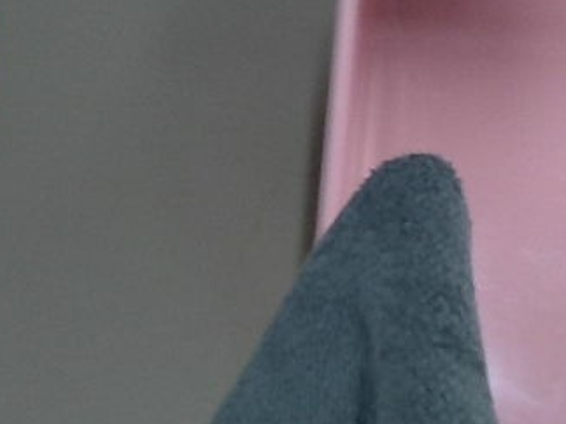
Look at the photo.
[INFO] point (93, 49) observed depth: 14.1 in
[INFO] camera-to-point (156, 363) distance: 14.7 in
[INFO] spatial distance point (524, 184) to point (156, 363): 7.2 in
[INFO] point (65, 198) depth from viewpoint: 14.5 in
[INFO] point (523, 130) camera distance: 13.5 in
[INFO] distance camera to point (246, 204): 14.2 in
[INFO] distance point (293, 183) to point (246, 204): 0.9 in
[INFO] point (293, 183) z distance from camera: 14.1 in
